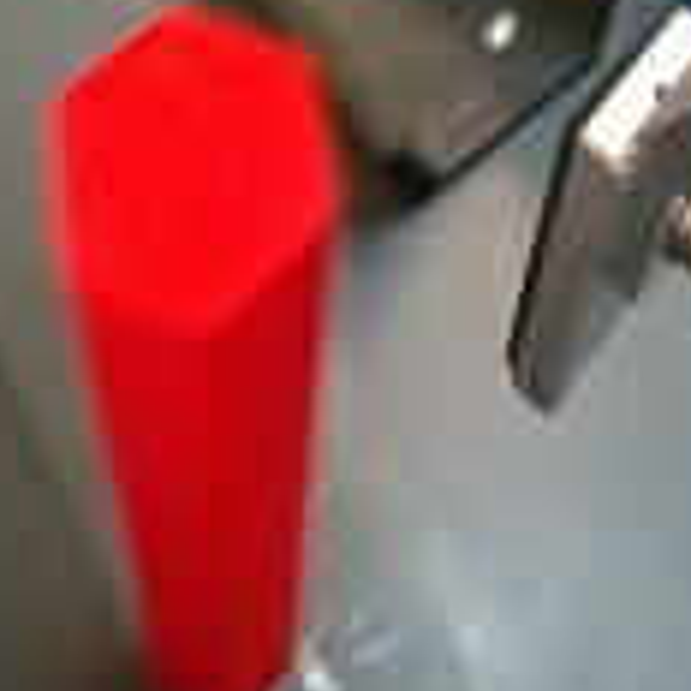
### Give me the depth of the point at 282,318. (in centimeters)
12.5 centimeters

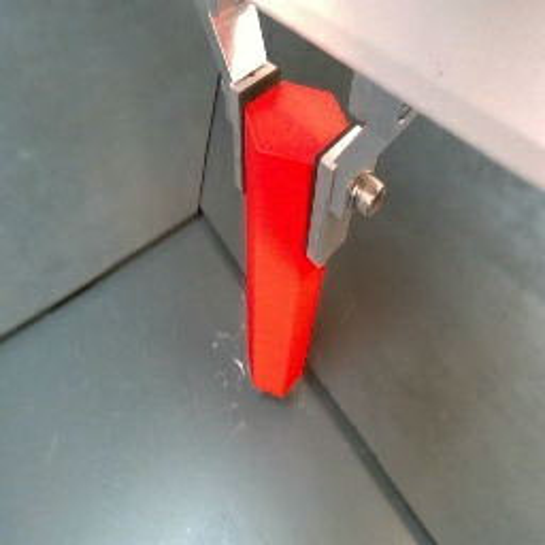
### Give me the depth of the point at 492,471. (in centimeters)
18.7 centimeters

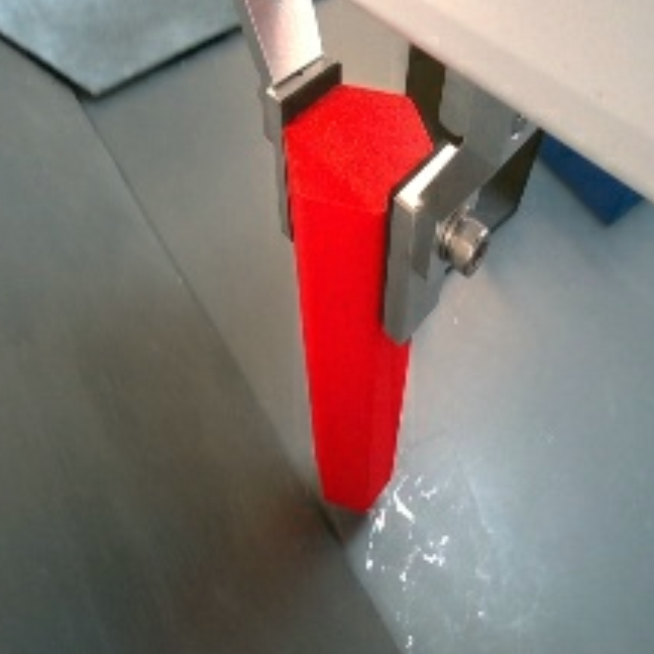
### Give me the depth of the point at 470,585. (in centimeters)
23.7 centimeters

